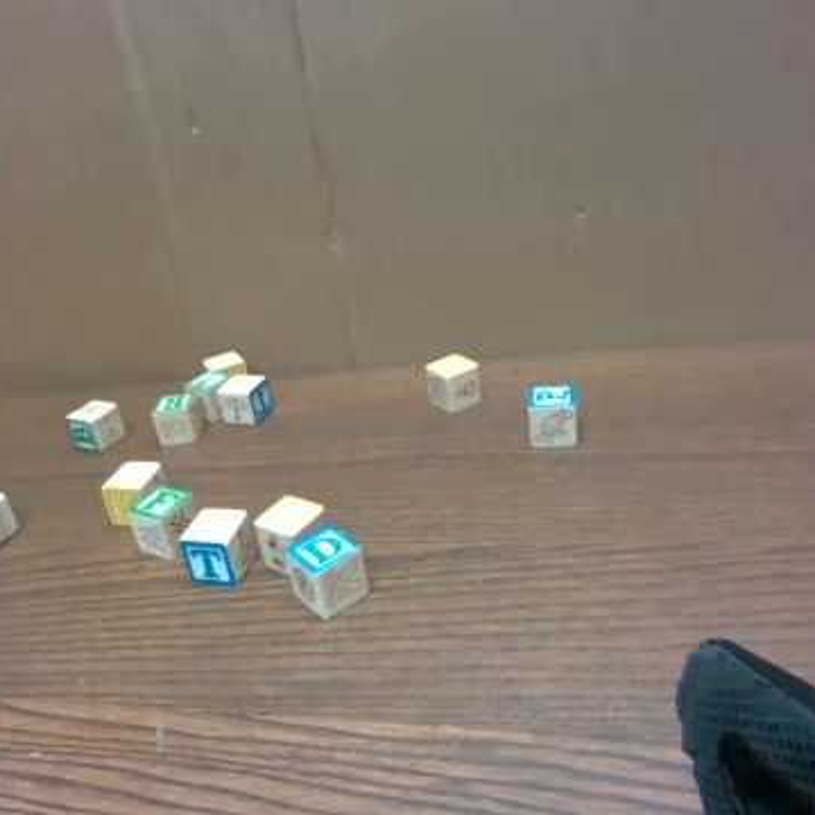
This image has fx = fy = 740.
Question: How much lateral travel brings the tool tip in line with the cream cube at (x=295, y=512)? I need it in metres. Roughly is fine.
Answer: 0.02 m to the left

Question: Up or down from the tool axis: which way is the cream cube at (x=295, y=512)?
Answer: down

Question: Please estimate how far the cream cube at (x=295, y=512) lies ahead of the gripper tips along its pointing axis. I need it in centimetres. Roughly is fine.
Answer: approx. 27 cm

